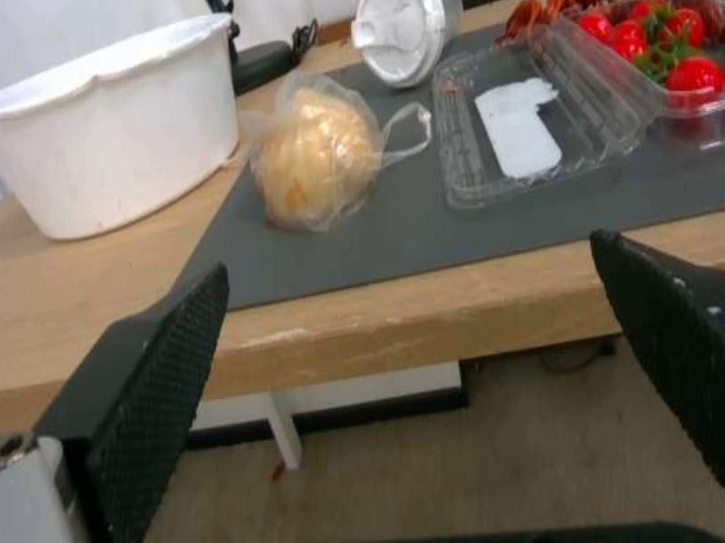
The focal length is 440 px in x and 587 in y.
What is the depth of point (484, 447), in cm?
106.3
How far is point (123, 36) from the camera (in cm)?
83.5
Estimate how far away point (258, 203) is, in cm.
32.9
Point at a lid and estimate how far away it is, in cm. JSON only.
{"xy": [398, 26], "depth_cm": 41.1}
